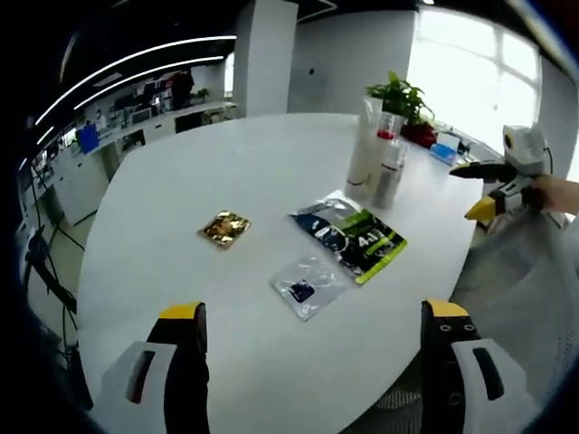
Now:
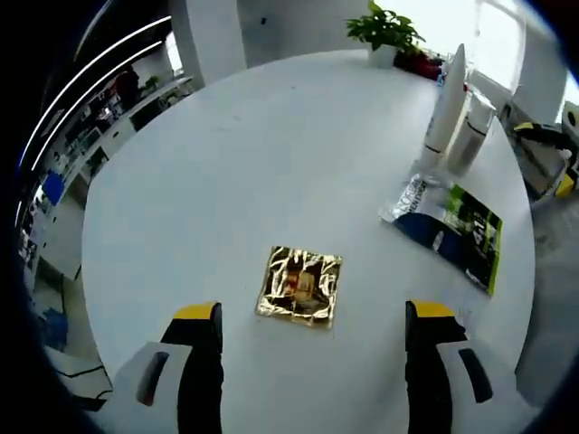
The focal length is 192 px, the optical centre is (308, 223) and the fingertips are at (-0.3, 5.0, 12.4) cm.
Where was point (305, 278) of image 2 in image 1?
[227, 224]
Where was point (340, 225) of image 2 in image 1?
[262, 210]
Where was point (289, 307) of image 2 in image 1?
[213, 236]
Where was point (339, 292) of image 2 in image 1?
[242, 235]
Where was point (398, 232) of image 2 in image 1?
[294, 222]
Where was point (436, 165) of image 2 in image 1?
[353, 196]
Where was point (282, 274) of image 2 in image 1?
[218, 221]
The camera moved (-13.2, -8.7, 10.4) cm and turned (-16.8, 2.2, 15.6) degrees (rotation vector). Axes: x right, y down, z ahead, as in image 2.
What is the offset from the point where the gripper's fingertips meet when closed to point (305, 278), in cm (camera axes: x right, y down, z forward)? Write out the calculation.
Match in image 1: (227, 224)
Lens distortion: too large to triangulate
Estimated depth ≈ 15.7 cm
Right of the camera = (x - centre x) · depth / focal length = (305 - 308) · 15.7 / 192 = -0.2 cm
Down from the camera = (y - centre y) · depth / focal length = (278 - 223) · 15.7 / 192 = 4.5 cm
Offset = (right, down, depth) - fingertips = (-0.2, 4.5, 15.7) - (-0.3, 5.0, 12.4) = (0.1, -0.5, 3.3) cm
Between the fingers? no
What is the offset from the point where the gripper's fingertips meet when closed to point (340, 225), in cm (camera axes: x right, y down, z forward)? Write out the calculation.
Match in image 1: (262, 210)
Lens distortion: small
Corrected for the turn = (262, 210) rotated by (16.8, -2.2, -15.6) degrees = (241, 166)
Shift in x = 241 - 340 = -99 px
Pixels from centre = 241 - 308 = -67 px
Depth = (focal length · move right - pixels from centre · move ahead) / shift = (192 · (-13.2) - (-67) · 10.4) / (-99) = (-2534.4 - (-696.8)) / (-99) = -1837.6 / (-99) = 18.6 cm
Right of the camera = (x - centre x) · depth / focal length = (340 - 308) · 18.6 / 192 = 3.1 cm
Down from the camera = (y - centre y) · depth / focal length = (225 - 223) · 18.6 / 192 = 0.2 cm
Offset = (right, down, depth) - fingertips = (3.1, 0.2, 18.6) - (-0.3, 5.0, 12.4) = (3.4, -4.8, 6.2) cm
Between the fingers? no
